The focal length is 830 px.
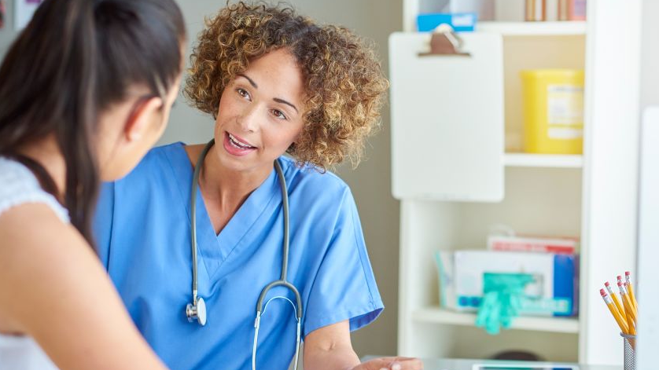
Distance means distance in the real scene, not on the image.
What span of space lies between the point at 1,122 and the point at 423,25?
1449mm

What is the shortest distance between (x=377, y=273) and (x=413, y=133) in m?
0.67

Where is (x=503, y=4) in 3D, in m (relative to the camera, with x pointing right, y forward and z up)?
(0.50, 2.40, 0.52)

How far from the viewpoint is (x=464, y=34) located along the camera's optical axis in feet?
6.74

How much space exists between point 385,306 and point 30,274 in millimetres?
2009

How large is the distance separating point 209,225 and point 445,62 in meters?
0.82

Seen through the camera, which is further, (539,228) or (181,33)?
(539,228)

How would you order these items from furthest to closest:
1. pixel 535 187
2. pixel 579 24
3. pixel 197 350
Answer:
pixel 535 187 → pixel 579 24 → pixel 197 350

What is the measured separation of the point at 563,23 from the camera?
2.05 meters

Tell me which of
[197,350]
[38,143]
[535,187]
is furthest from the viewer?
[535,187]

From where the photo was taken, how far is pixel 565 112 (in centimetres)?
207

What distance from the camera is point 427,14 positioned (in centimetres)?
213

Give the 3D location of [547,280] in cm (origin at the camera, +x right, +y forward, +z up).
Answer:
(56, 214, -24)

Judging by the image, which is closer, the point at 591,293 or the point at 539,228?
the point at 591,293

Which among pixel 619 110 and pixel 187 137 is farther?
pixel 187 137

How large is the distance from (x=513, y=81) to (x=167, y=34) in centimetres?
170

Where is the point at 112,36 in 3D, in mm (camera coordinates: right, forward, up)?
(-213, 813, 146)

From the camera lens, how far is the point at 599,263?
2098mm

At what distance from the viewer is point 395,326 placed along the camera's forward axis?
105 inches

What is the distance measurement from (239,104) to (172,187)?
0.67 ft

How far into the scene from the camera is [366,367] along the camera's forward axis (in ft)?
4.38

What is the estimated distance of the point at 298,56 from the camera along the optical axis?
1543 mm

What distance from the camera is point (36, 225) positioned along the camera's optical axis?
2.46ft
